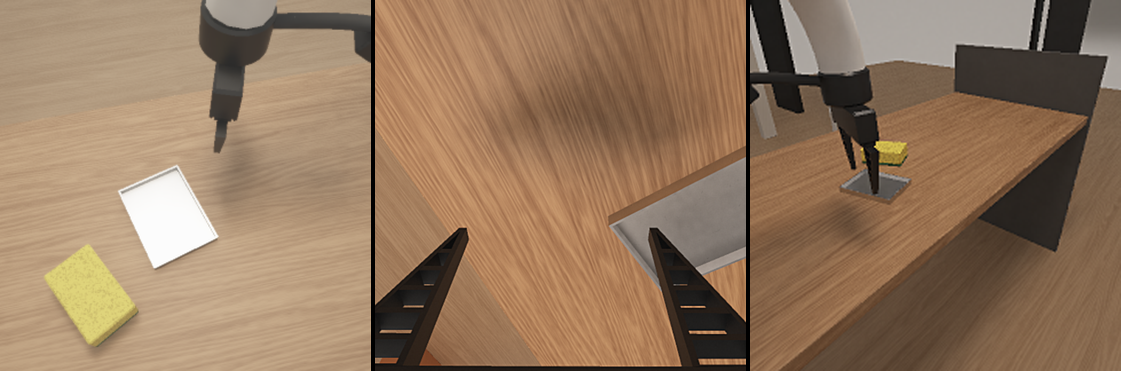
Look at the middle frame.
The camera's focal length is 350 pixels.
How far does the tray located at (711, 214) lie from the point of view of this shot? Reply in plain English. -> From where the picture was taken, the tray located at (711, 214) is about 28.4 cm away.
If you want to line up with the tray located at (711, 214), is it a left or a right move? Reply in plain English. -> To center on the tray located at (711, 214), the arm must translate right.
